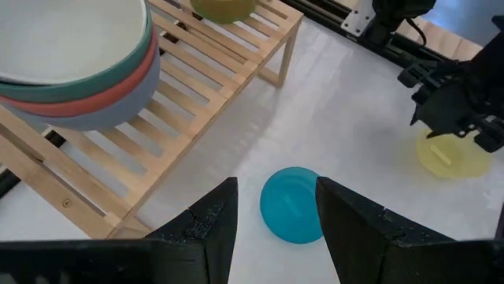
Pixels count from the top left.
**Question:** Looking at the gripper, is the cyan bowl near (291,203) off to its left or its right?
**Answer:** right

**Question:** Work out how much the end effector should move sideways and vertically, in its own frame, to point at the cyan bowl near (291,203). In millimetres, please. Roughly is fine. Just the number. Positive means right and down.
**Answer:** [55, 196]

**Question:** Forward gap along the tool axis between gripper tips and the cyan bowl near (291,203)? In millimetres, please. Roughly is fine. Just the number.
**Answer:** 292

